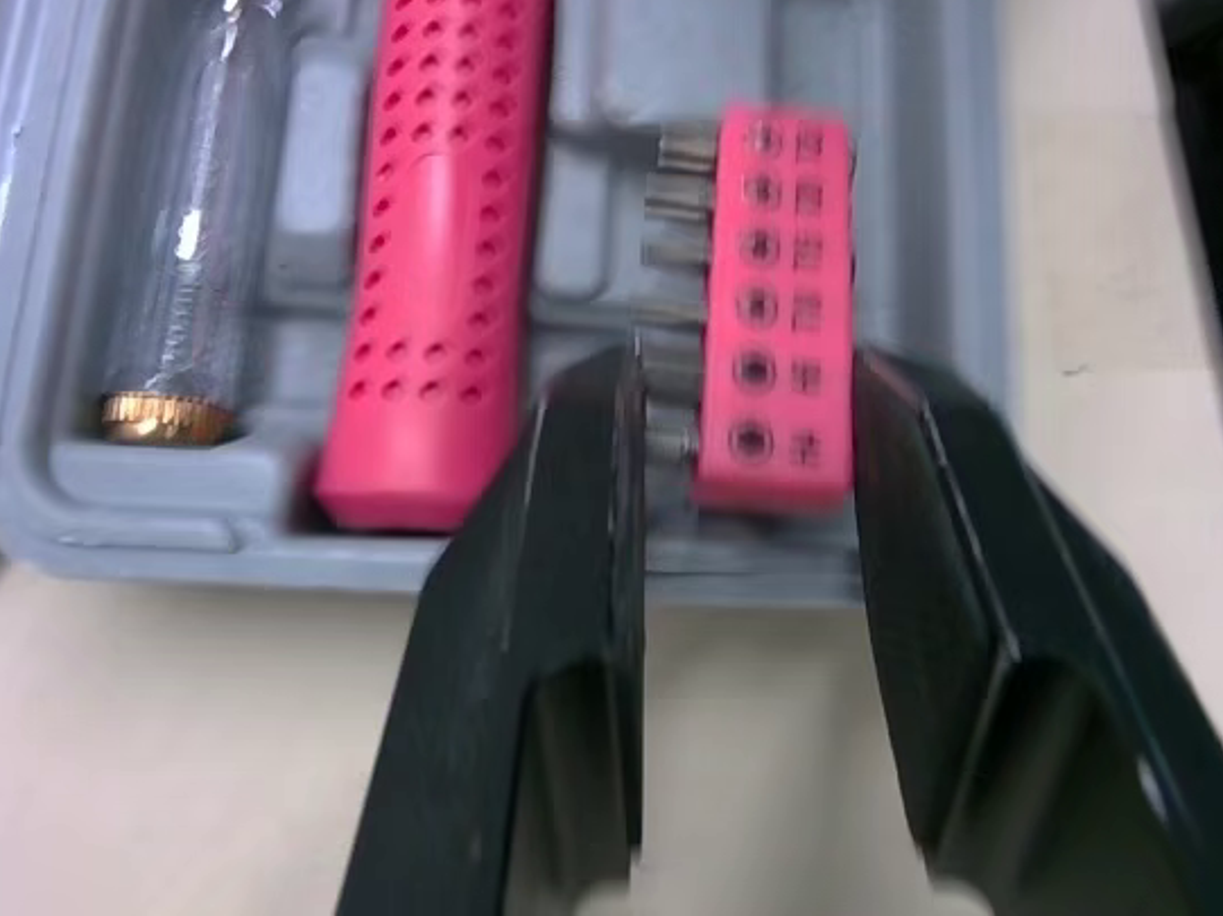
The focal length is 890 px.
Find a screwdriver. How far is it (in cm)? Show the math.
Pixel: (197, 220)
Edge pixels: (154, 129), (277, 149)
Apparent size = √((277 - 154)² + (149 - 129)²) = 125 px
Real size ≈ 1.5 cm
Depth = focal length × real size / apparent size = 890 × 1.5 / 125 = 10.7 cm
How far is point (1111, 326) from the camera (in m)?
0.129
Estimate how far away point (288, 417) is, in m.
0.108
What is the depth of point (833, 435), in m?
0.091
